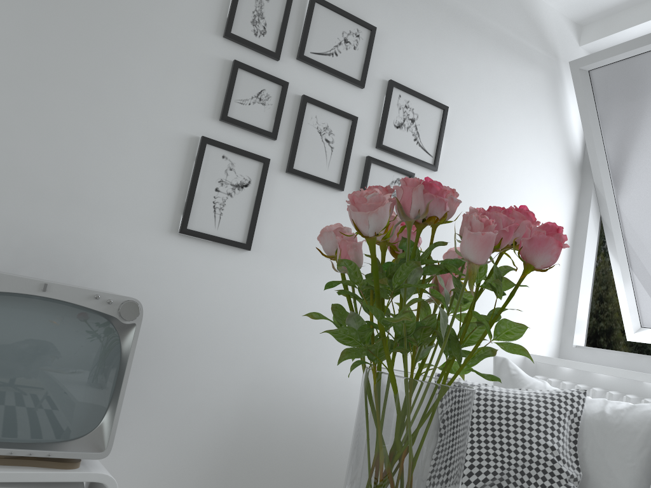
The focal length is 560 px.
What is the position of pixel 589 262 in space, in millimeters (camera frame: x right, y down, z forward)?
(1200, 82, 2562)

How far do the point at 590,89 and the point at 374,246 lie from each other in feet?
7.35

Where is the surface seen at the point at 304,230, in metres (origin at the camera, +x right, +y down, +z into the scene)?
(-0.07, -0.04, 1.90)

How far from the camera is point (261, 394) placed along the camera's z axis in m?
1.81

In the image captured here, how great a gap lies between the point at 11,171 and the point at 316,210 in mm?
918

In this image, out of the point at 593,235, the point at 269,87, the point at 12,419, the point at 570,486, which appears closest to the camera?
the point at 12,419

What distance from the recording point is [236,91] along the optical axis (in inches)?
70.3

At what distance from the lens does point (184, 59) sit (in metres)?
1.71

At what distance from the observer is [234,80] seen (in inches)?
69.9

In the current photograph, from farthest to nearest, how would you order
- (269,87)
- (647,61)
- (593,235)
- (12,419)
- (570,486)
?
(593,235)
(647,61)
(269,87)
(570,486)
(12,419)

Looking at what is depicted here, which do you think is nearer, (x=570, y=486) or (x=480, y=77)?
(x=570, y=486)

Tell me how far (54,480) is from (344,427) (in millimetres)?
1032

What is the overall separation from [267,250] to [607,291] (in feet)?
20.9

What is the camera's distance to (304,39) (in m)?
1.91

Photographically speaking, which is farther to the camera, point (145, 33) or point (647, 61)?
point (647, 61)

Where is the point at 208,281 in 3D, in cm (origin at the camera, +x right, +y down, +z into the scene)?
(-36, 11, 173)

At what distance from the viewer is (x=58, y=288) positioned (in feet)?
3.82

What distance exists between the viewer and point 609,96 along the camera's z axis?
2448mm

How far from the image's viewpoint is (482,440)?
1.64 metres

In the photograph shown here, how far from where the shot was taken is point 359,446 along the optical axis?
783mm

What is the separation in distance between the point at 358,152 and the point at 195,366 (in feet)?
3.03

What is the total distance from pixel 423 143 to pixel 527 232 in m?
1.45
